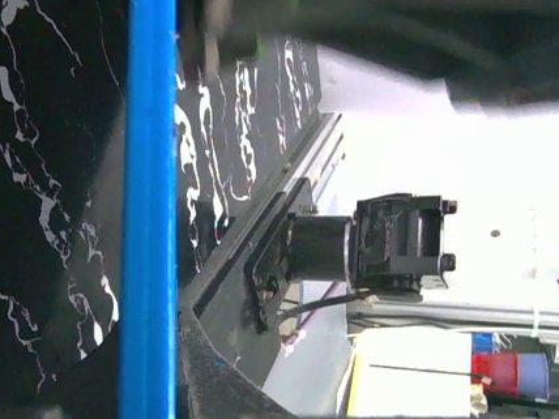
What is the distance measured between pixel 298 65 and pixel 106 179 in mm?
384

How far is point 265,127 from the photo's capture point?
51.8 centimetres

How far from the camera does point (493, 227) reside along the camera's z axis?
1.536ft

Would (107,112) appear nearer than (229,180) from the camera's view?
Yes

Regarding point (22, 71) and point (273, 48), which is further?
point (273, 48)

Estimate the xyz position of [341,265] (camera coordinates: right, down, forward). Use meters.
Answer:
(0.053, 0.051, 0.523)

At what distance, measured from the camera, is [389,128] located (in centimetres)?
78.8

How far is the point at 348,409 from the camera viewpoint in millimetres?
837

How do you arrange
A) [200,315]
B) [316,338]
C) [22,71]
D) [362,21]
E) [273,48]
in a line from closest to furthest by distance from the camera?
1. [362,21]
2. [22,71]
3. [200,315]
4. [273,48]
5. [316,338]

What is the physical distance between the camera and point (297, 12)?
135 millimetres

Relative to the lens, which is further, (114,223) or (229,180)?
(229,180)

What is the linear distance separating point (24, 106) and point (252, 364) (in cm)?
32.3

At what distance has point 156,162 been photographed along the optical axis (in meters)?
0.063

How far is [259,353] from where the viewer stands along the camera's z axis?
1.624 feet

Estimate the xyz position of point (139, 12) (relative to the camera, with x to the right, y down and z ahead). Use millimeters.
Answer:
(-18, -25, 71)

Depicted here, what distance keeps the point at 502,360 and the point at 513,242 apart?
311.1 cm

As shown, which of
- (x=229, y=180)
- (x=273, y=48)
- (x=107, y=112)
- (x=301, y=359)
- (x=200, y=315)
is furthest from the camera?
(x=301, y=359)

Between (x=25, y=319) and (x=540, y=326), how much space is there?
749mm

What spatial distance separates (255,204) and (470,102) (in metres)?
0.322

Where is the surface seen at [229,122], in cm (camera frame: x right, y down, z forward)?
(-4.0, -6.6, 43.5)

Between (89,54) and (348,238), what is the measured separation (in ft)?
1.041

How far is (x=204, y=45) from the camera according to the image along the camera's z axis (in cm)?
11.9

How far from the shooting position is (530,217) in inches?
18.24
